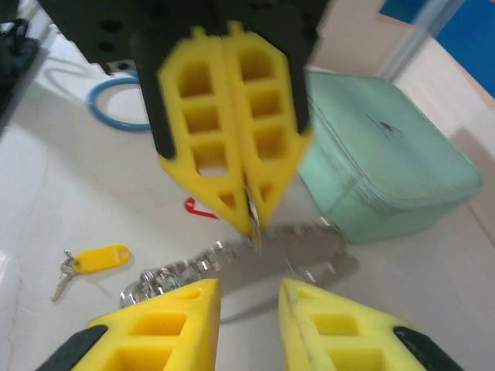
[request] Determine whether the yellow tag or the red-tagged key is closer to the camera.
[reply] The yellow tag.
